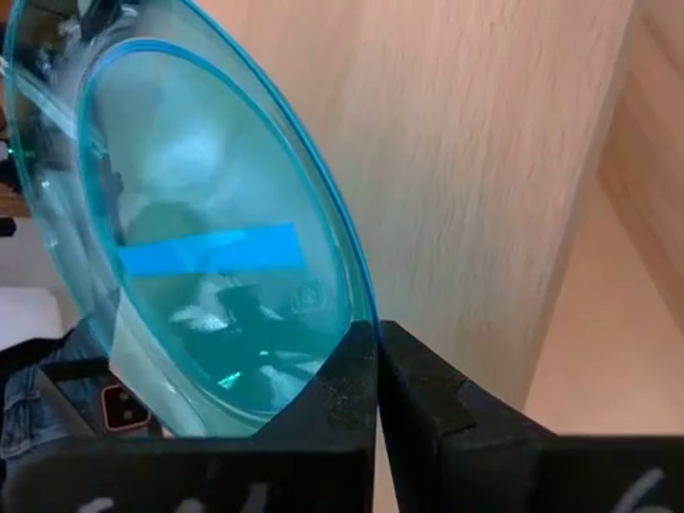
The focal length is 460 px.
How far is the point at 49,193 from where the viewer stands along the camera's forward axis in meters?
0.16

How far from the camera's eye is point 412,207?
0.13 metres

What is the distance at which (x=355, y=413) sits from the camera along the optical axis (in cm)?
6.3

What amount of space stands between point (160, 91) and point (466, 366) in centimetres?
11.6

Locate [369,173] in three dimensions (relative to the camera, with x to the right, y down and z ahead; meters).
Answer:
(0.008, -0.025, 0.141)

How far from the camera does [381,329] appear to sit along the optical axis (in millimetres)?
100

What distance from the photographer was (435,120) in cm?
12.9

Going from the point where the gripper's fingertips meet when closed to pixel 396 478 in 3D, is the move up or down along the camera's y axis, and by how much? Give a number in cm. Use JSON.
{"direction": "down", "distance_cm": 2.2}

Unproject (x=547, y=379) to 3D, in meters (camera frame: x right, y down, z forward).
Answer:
(0.108, 0.065, 0.244)

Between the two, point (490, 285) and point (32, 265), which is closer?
point (490, 285)

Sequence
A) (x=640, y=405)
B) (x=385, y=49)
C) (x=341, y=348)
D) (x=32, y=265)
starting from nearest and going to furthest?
(x=341, y=348) < (x=385, y=49) < (x=640, y=405) < (x=32, y=265)

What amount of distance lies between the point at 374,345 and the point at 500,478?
0.04 m

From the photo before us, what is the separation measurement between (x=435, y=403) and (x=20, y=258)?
317.6 centimetres

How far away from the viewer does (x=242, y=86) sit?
0.12 m

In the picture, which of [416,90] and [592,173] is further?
[416,90]

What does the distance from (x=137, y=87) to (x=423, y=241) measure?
0.10 metres

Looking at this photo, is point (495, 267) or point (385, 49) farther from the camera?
point (385, 49)

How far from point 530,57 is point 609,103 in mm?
22

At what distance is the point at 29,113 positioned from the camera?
0.16 m

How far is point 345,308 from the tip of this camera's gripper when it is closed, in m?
0.01

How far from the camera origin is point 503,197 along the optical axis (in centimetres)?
11.6

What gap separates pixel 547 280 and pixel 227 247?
0.09 metres

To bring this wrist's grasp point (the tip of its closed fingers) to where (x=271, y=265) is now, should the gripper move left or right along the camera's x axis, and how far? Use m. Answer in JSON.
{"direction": "left", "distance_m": 0.029}

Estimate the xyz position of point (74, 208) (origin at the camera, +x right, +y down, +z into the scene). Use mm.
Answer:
(-92, -16, 157)

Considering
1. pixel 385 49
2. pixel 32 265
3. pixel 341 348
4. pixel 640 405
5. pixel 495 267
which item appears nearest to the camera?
pixel 341 348

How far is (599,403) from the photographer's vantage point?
0.749ft

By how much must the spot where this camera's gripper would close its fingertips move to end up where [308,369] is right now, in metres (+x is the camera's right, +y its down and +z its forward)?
(-0.018, 0.012, 0.017)
